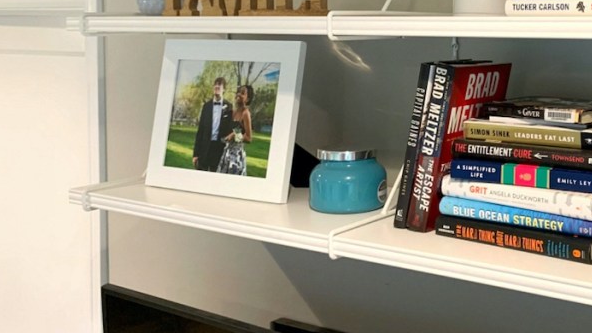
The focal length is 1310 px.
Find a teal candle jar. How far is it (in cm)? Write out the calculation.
Pixel: (347, 182)
Edges: (309, 185), (387, 179)
Size in the image = sqrt((387 - 309)^2 + (185 - 179)^2) = 78 px
True size: about 11.4 cm
Distance from the camera = focal length * true size / size in the image = 1310 * 11.4 / 78 = 191.5 cm
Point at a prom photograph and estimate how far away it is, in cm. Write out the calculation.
Pixel: (223, 117)
Edges: (200, 170), (246, 61)
Size in the image = sqrt((246 - 200)^2 + (170 - 61)^2) = 118 px
True size: about 18.3 cm
Distance from the camera = focal length * true size / size in the image = 1310 * 18.3 / 118 = 203.2 cm
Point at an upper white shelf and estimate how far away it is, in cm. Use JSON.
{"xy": [479, 23], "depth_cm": 166.4}
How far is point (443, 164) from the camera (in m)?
1.79
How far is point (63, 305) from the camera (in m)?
2.70
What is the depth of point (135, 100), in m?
2.46
